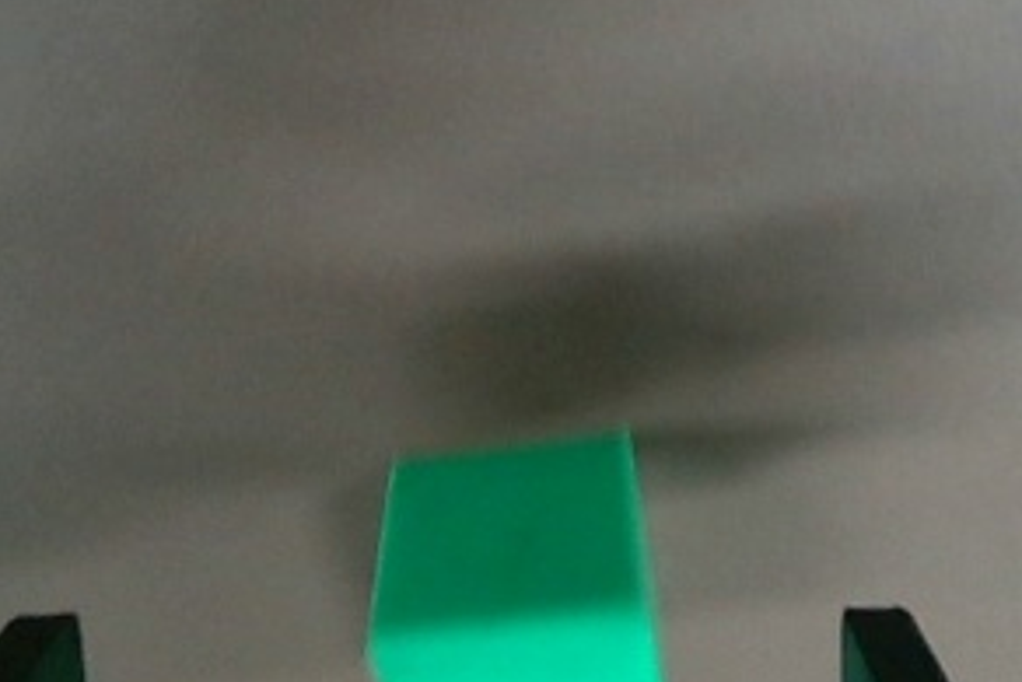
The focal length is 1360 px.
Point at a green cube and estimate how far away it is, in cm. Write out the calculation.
Position in the image: (523, 624)
Edge pixels: (367, 649), (655, 613)
Span in pixels = √((655 - 367)² + (649 - 613)²) = 290 px
Real span ≈ 3.8 cm
Depth = focal length × real span / span in pixels = 1360 × 3.8 / 290 = 17.8 cm
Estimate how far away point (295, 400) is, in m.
0.20
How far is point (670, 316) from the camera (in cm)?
19.1
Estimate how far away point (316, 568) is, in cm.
21.1
